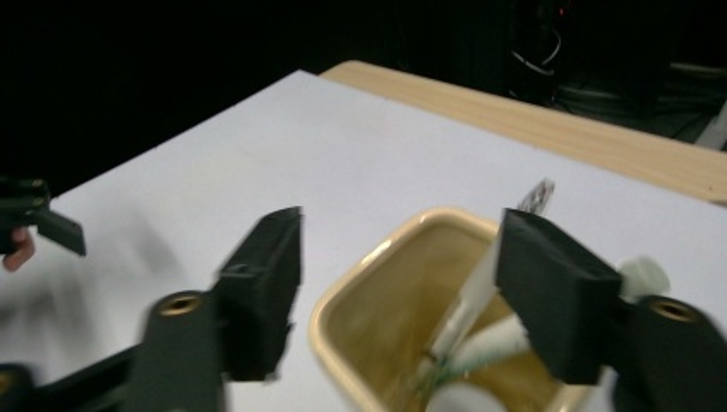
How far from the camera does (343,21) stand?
1.18 meters

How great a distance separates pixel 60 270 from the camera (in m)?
0.36

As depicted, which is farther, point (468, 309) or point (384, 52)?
point (384, 52)

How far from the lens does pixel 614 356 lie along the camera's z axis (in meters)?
0.06

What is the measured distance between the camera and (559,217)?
0.899 feet

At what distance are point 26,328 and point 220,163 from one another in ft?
0.76

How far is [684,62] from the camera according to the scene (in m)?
1.48

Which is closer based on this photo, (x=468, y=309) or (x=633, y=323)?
(x=633, y=323)

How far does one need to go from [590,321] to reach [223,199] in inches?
14.55

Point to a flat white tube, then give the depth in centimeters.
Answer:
(480, 284), 14.3 centimeters

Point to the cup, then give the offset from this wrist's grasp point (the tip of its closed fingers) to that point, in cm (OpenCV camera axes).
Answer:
(343, 313), offset (-1.6, 3.4, 2.9)

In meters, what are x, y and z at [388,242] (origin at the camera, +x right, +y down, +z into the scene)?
(0.010, 0.015, 0.147)

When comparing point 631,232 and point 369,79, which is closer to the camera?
point 631,232

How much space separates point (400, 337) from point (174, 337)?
147mm

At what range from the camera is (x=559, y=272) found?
69 millimetres

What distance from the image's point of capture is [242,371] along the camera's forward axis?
0.07 meters

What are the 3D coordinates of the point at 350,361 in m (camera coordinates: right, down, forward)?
(-0.005, 0.065, 0.157)

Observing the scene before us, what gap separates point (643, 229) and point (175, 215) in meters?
0.41

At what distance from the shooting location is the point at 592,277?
0.06 metres
